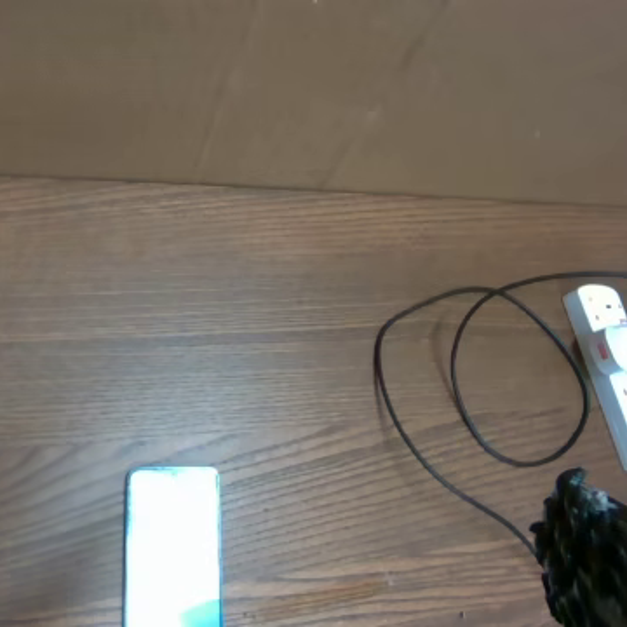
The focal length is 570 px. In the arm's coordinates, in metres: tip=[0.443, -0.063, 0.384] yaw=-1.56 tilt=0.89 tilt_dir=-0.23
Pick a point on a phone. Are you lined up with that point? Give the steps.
Phone: pixel (173, 505)
Spot straight below the gripper: (91, 542)
Gap right in the image ≈ 0.062 m
Gap up in the image ≈ 0.028 m
Image right, in the arm's axes = (cos(yaw), sin(yaw)) = (cos(-1.56), sin(-1.56)) = (0.011, -1.000)
Image up, in the arm's axes = (-sin(yaw), cos(yaw)) = (1.000, 0.011)
Move = gap right * image right + gap up * image up = 0.062 * (0.011, -1.000) + 0.028 * (1.000, 0.011) = (0.029, -0.062) m
Target = tip + move = (0.443, -0.063) + (0.029, -0.062) = (0.472, -0.125) m
Length of the move = sqrt(0.029^2 + (-0.062)^2) = 0.068 m
Lined up (within 0.02 m)? 0.068 >= 0.02, so no
